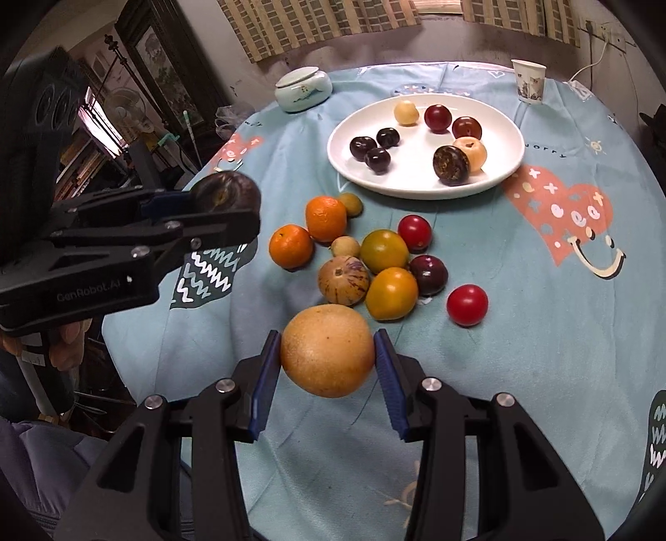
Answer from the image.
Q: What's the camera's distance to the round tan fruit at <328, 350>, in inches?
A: About 4.1 in.
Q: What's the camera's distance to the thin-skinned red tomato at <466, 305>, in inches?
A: About 6.3 in.
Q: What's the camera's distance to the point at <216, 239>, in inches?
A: About 4.3 in.
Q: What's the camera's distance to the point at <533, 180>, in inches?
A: About 8.2 in.
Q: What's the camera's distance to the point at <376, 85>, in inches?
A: About 17.4 in.
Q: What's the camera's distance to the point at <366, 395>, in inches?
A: About 6.7 in.
